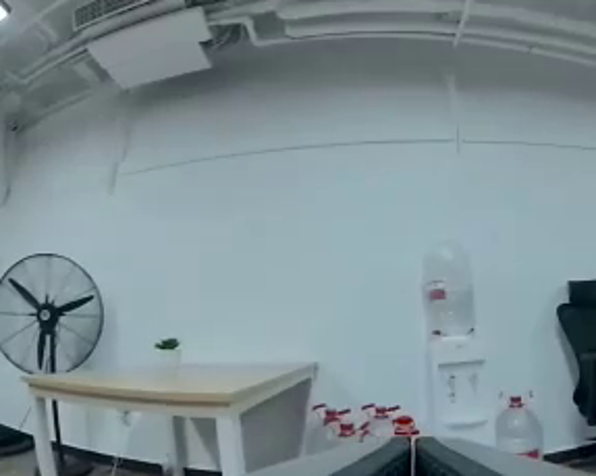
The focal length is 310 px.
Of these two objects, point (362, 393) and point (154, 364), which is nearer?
point (362, 393)

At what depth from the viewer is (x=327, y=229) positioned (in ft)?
6.226

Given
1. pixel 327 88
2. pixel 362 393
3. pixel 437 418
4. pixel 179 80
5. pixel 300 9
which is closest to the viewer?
pixel 437 418

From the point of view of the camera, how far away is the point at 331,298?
1.768 metres

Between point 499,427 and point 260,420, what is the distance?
51.89 inches

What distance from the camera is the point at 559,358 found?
127.9 cm

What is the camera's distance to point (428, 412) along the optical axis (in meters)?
1.331

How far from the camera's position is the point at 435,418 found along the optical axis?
3.952 ft

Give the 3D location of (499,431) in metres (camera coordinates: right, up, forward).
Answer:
(0.925, -0.945, 1.125)

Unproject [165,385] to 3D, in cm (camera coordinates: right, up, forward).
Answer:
(-45.5, -45.6, 98.7)

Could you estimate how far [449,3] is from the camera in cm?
152.2

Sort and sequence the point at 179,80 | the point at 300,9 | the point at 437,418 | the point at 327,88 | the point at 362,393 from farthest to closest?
the point at 179,80 → the point at 327,88 → the point at 300,9 → the point at 362,393 → the point at 437,418

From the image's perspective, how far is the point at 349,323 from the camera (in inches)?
66.80

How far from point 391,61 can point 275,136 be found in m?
1.024

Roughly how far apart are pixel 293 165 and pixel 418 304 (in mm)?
1181

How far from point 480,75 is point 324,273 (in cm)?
183.9

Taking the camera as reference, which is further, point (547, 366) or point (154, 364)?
point (154, 364)

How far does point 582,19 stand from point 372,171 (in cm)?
244.6

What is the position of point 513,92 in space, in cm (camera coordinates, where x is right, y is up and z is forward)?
(147.6, 114.5, 187.1)

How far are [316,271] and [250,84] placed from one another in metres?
1.566

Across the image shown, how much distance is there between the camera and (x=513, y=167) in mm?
1702

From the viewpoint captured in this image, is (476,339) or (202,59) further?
(202,59)

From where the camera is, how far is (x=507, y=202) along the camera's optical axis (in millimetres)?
1645
